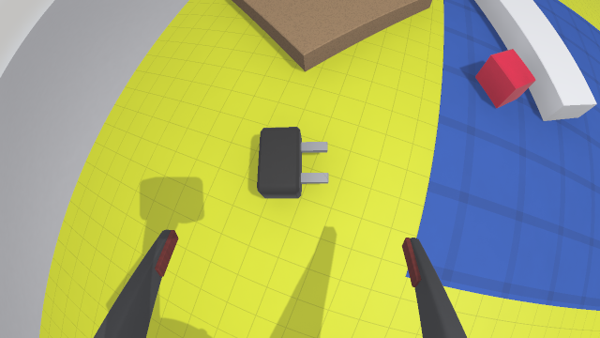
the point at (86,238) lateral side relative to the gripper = Left
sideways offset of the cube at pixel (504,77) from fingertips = Right by 17 cm
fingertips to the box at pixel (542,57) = 29 cm
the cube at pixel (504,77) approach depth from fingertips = 12 cm
